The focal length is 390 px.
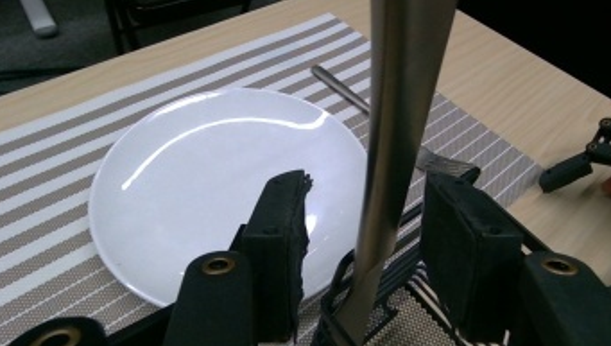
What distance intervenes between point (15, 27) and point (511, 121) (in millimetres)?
1739

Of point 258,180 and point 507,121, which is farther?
point 507,121

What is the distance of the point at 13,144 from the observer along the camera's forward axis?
0.323 metres

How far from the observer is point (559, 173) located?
0.295 m

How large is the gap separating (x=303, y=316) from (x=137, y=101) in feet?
0.797

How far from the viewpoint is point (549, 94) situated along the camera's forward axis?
39.6 cm

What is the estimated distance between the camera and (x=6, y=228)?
276 mm

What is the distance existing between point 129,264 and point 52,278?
0.052m

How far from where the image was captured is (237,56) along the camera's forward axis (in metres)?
0.406

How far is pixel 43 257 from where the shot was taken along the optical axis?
0.865 ft

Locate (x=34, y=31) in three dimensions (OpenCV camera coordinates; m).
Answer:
(-0.940, -0.493, 1.436)

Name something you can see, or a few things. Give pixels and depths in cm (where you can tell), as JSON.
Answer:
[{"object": "plate", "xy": [212, 176], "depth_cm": 30.4}, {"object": "knife", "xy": [402, 104]}]

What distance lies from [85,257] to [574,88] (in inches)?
19.01

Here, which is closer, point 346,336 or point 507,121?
point 346,336

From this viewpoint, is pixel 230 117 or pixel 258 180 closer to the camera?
pixel 258 180

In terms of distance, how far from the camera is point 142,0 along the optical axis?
87.6cm

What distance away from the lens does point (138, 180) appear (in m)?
0.296

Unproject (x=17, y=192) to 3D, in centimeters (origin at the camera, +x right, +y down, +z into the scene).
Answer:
(-20.8, 1.5, 29.4)
